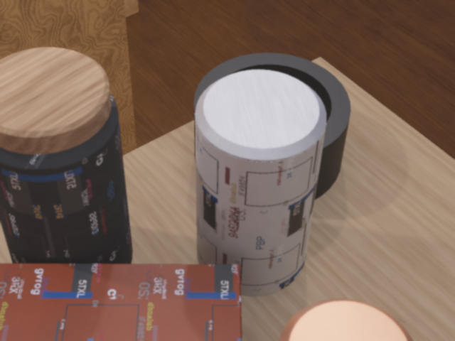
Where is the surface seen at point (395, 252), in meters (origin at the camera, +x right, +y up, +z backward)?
(0.103, -0.050, -0.495)

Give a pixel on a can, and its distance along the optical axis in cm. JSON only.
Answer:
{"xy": [257, 175], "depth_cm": 39.1}

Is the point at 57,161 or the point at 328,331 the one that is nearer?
the point at 328,331

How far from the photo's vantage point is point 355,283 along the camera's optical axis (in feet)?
1.57

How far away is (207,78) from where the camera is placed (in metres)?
0.53

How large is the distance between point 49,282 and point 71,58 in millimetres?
115

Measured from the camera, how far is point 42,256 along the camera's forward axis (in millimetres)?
424

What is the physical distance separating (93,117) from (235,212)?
9.1 cm

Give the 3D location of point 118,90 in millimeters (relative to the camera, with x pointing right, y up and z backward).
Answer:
(-132, 97, -978)

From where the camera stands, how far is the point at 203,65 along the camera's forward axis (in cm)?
189.8

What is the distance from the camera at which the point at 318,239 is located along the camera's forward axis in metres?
0.50

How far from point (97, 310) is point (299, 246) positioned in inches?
4.68

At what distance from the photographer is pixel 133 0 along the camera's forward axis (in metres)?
1.99

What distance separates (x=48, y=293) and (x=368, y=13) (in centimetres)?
176.7

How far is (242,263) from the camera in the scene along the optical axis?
0.44 m

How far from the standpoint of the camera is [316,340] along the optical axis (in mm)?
298

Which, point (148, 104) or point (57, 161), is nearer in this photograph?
point (57, 161)

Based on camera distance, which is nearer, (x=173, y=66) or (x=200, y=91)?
(x=200, y=91)
